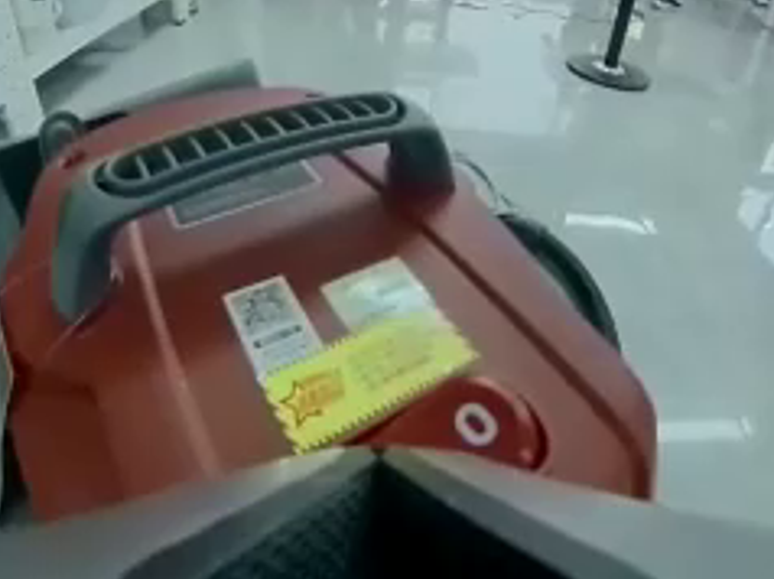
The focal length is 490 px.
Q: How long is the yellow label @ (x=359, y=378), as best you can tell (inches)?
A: The longest measurement of the yellow label @ (x=359, y=378) is around 2.1 inches.
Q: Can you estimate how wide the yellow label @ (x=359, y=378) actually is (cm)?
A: A grasp on the yellow label @ (x=359, y=378) requires a jaw opening of about 2.2 centimeters.
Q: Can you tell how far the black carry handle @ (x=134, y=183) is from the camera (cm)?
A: The camera is separated from the black carry handle @ (x=134, y=183) by 11.8 centimeters.
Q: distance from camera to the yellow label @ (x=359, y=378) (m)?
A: In camera coordinates, the yellow label @ (x=359, y=378) has a depth of 0.126 meters.
